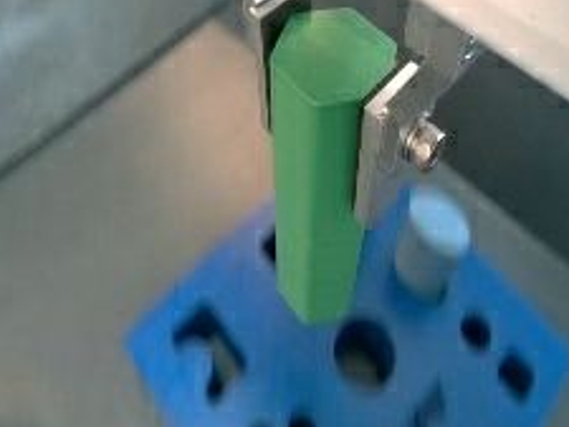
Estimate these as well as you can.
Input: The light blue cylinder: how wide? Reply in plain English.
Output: Side to side, the width of the light blue cylinder is about 4.4 cm.
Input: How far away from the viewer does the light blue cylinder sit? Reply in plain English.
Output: The camera is separated from the light blue cylinder by 25.6 cm.
